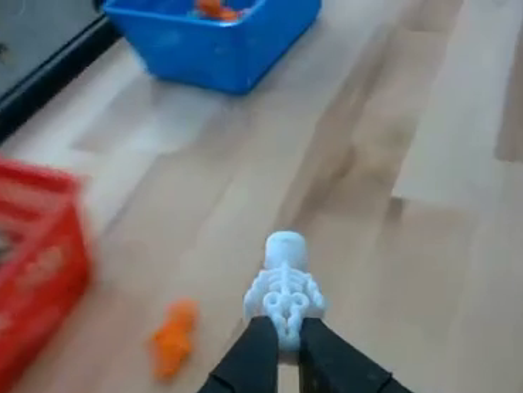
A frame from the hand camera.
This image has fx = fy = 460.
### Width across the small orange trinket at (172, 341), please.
0.019 m.

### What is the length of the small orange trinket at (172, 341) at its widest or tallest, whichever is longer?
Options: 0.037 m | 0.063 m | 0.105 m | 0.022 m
0.037 m

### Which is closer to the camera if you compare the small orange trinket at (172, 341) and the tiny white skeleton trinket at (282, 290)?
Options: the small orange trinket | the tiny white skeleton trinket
the tiny white skeleton trinket

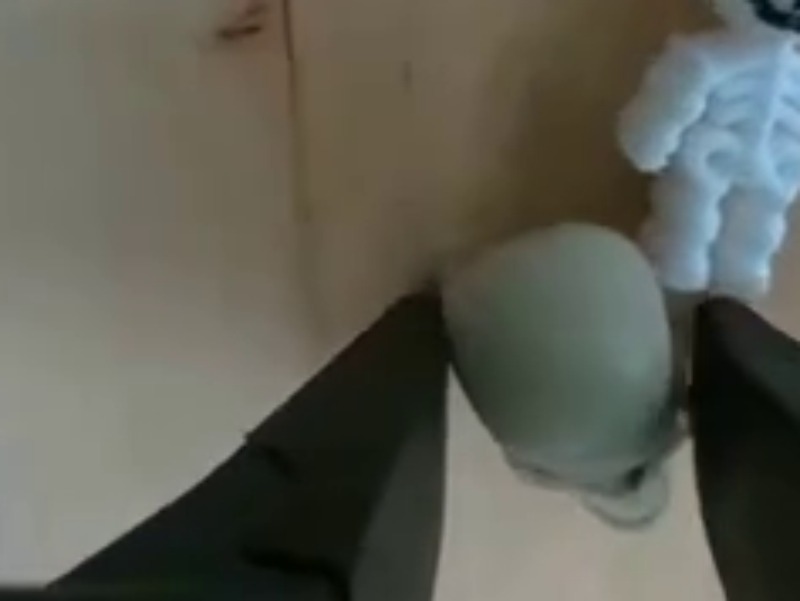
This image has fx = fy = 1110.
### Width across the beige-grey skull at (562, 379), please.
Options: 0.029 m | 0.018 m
0.018 m

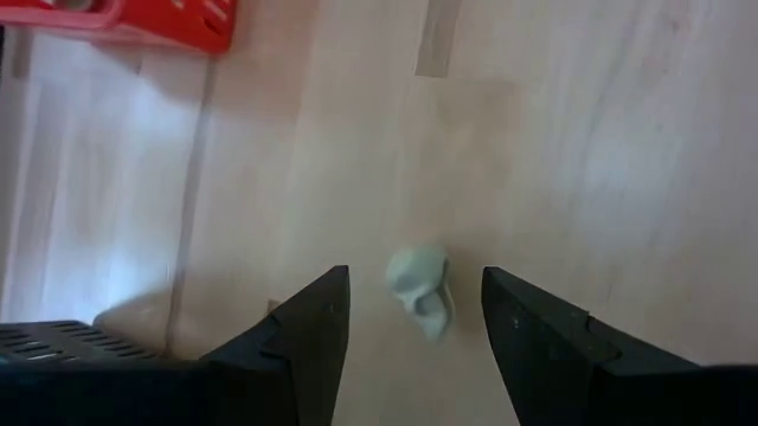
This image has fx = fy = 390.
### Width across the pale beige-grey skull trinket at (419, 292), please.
0.019 m.

